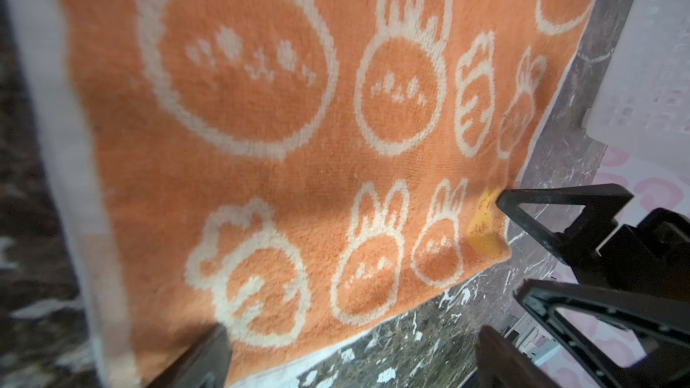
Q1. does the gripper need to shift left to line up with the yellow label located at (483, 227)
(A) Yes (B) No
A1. (B) No

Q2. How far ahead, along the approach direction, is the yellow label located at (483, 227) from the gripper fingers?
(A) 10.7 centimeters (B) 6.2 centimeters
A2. (A) 10.7 centimeters

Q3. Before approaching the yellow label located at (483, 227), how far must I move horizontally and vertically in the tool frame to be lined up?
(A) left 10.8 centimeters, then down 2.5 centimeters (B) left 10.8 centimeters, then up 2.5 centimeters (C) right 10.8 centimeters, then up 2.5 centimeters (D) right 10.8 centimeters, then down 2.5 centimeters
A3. (D) right 10.8 centimeters, then down 2.5 centimeters

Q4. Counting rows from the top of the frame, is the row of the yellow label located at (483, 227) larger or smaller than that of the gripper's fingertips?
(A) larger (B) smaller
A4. (B) smaller

